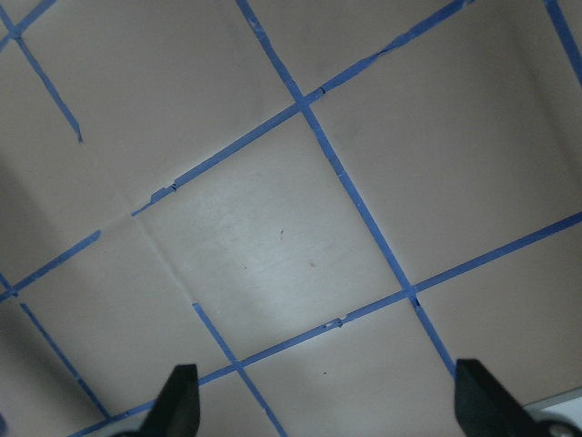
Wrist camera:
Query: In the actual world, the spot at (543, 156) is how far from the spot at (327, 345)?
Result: 319 millimeters.
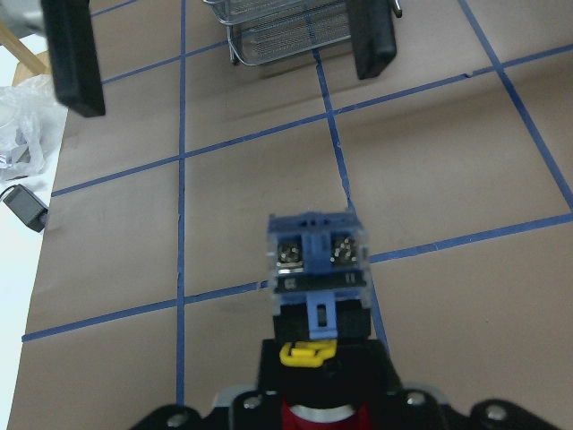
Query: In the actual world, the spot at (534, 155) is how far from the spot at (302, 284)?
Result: 483 millimeters.
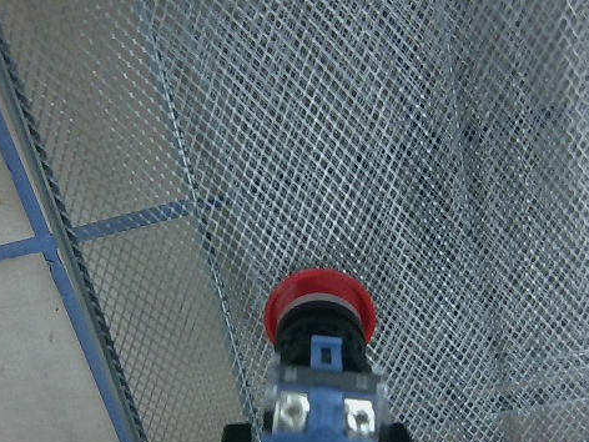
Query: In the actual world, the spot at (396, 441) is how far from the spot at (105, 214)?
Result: 263 millimeters.
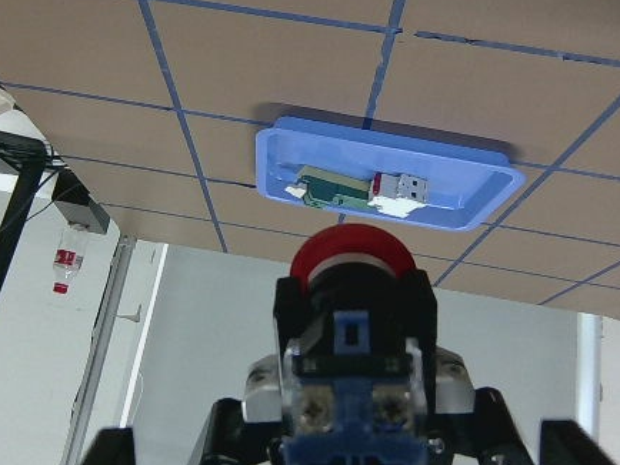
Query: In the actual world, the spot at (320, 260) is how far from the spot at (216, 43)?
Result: 529 millimeters.
